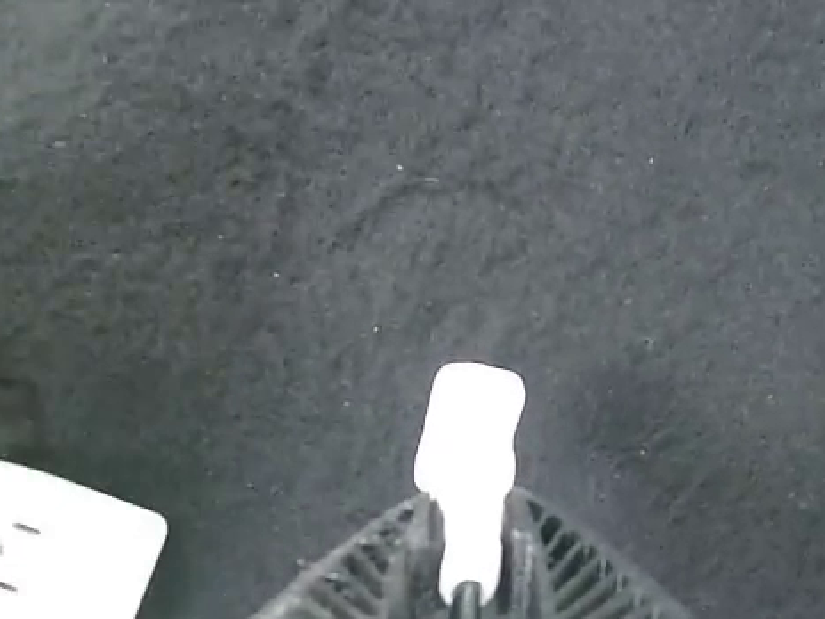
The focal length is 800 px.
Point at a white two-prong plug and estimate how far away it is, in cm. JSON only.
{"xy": [468, 433], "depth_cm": 13.8}
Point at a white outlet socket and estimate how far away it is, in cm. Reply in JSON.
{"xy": [48, 555], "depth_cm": 16.2}
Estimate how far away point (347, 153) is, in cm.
18.5
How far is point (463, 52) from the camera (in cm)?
18.7
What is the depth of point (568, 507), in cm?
18.1
